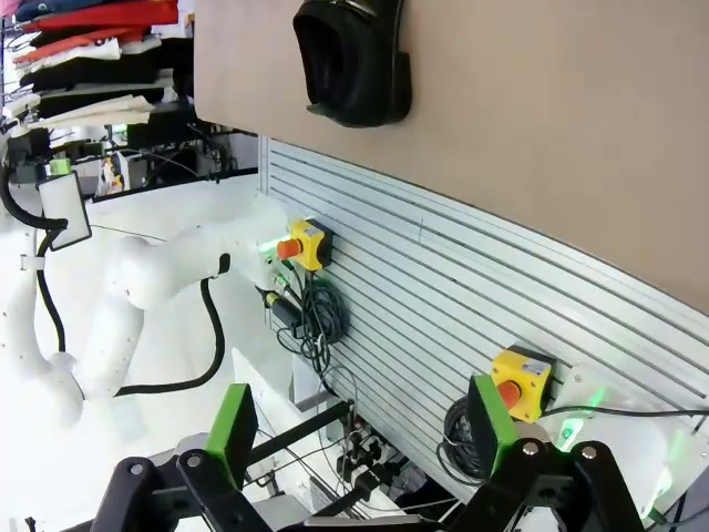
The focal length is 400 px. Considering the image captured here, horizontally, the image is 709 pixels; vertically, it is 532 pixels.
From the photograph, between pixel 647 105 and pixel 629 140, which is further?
pixel 629 140

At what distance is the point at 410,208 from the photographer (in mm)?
625

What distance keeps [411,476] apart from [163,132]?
9.343 feet

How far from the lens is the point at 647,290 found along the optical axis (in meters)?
0.369

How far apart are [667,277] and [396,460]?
0.747 metres

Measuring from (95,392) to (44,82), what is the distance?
55.29 inches

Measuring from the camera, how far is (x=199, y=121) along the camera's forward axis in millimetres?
2816

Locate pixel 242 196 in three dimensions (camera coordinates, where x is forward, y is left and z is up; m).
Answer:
(1.165, 0.339, 0.232)

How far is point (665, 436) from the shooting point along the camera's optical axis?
35.7 centimetres

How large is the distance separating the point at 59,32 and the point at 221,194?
3.927 feet

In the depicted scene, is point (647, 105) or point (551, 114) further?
point (551, 114)

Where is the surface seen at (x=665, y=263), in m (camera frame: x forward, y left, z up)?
(0.244, -0.239, 0.008)

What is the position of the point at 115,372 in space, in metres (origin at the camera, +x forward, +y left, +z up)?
(0.697, 0.482, -0.200)

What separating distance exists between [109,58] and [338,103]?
161.2 cm

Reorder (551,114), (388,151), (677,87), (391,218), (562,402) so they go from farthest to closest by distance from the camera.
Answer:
(391,218) → (562,402) → (388,151) → (551,114) → (677,87)

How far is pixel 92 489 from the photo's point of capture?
1.472m

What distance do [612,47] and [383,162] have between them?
280 millimetres

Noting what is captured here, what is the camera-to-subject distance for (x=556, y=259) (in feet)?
1.498

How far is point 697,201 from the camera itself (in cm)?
21.1

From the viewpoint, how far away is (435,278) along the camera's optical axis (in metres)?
0.623

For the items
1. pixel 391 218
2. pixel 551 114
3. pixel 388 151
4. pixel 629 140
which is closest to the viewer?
pixel 629 140

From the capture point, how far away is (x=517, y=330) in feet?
1.730

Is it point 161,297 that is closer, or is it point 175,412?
point 161,297
